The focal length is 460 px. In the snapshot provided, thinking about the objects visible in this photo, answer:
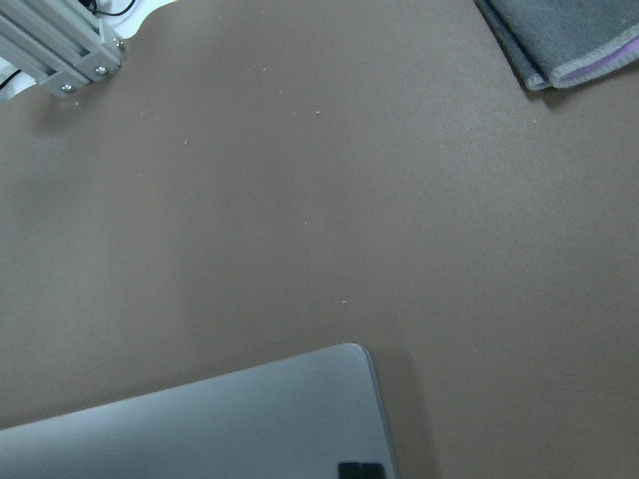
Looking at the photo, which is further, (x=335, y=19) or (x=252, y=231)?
(x=335, y=19)

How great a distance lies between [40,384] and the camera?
311 mm

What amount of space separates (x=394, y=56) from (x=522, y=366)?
0.643 feet

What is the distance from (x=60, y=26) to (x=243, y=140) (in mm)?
156

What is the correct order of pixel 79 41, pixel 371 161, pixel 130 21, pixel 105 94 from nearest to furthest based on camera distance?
1. pixel 371 161
2. pixel 79 41
3. pixel 105 94
4. pixel 130 21

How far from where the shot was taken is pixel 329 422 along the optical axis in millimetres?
233

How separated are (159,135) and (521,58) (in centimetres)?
24.5

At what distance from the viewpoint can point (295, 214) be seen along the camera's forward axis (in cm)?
28.3

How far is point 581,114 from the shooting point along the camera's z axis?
243 millimetres

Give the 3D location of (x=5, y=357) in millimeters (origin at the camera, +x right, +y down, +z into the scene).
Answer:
(-225, 86, 328)

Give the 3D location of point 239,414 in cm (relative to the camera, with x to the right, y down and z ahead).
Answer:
(-4.4, 9.6, 25.0)

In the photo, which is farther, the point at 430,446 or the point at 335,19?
the point at 335,19

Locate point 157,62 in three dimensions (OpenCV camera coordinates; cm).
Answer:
(-12.7, -13.7, 35.9)

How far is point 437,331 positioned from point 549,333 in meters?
0.05

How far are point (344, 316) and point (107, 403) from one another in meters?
0.16

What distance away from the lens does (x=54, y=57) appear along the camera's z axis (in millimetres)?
344

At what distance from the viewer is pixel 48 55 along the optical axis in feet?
1.12

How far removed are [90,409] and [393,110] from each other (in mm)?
261

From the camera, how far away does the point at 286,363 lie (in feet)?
0.82

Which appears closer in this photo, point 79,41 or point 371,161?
point 371,161

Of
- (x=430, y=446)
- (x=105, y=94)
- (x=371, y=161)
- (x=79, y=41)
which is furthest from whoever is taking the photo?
(x=105, y=94)

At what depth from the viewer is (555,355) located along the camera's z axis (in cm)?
21.6

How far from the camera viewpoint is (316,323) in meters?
0.26
